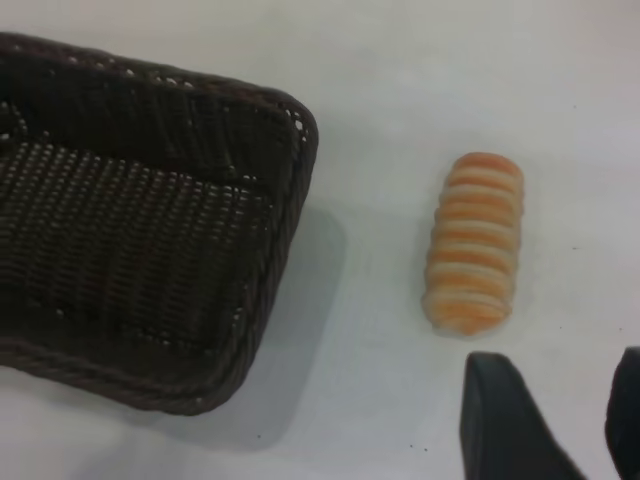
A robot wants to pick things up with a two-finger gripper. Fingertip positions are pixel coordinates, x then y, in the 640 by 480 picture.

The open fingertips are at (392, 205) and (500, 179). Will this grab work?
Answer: No

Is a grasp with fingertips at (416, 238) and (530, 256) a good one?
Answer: Yes

